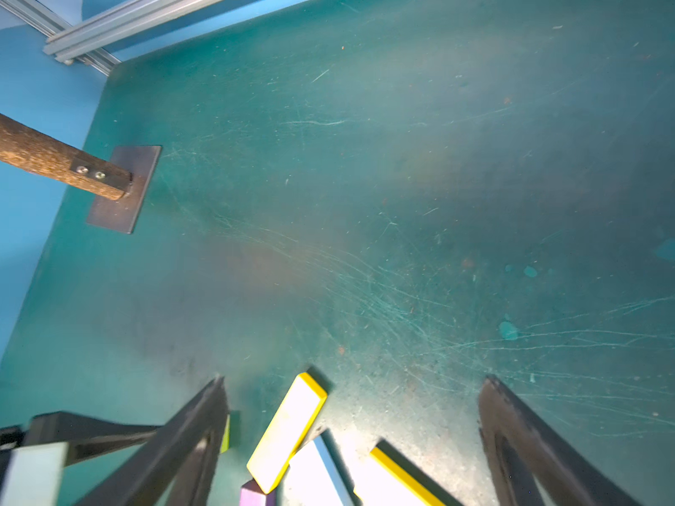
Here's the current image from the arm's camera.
distance camera point (59, 310)
Answer in centimeters. A rough figure will do.
=> That's 50 cm.
is the camera less than 10 cm away from point (545, 34)
(Y/N)
=> N.
What's the range from the camera to point (200, 223) (centimeters)? A rough figure will do.
=> Close to 40 cm.
How far does point (498, 226) lie from the point of view of this shot (centimeters)? A rough figure will do.
=> 24 cm.
How far from the camera would you say point (466, 394) is (centimeters)? A rough figure will do.
=> 22 cm from the camera.
the depth at point (465, 93) (centimeters)? A rough figure will do.
=> About 27 cm.
